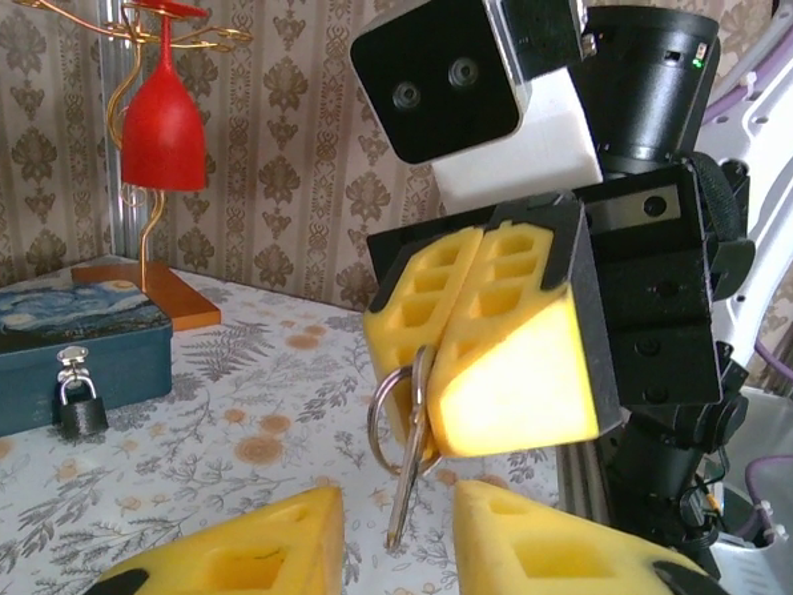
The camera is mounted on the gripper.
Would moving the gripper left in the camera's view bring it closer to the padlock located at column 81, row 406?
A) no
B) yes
B
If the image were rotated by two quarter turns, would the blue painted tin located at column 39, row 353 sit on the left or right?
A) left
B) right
B
